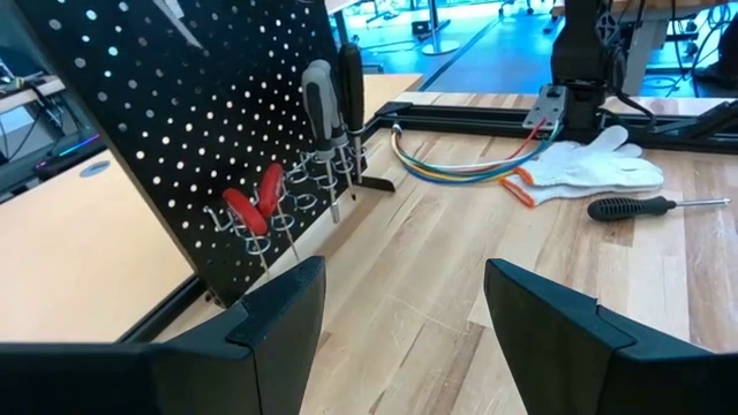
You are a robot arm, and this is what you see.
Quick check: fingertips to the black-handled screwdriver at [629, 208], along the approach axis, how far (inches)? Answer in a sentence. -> For the fingertips to be even with the black-handled screwdriver at [629, 208], the arm must advance 12 in.
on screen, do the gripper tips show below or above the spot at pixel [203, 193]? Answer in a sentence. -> In the picture, the gripper tips are below the spot at pixel [203, 193].
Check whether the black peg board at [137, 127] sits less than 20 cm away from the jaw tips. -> Nope
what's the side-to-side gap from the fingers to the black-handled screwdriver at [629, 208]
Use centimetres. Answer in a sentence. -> To line the gripper up with the black-handled screwdriver at [629, 208], it needs to move 29 cm right.
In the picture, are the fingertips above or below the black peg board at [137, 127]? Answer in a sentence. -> In the picture, the fingertips are below the black peg board at [137, 127].
